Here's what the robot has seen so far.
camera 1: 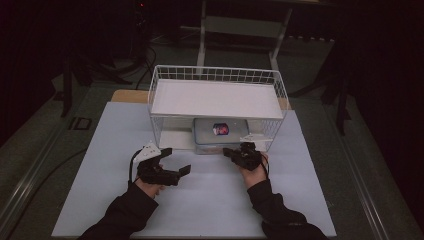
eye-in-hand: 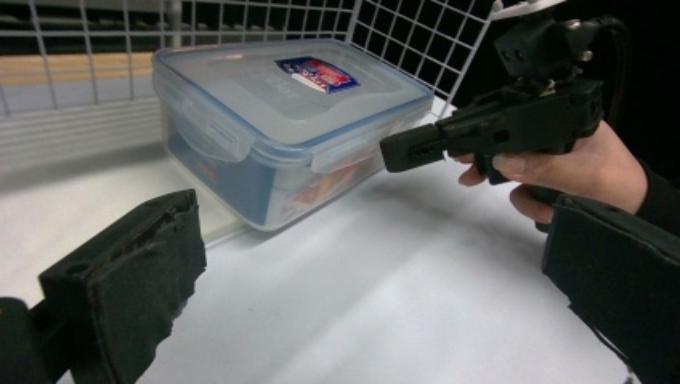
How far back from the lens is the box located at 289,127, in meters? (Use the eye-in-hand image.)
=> 0.198 m
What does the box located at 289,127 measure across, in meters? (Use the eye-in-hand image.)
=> 0.185 m
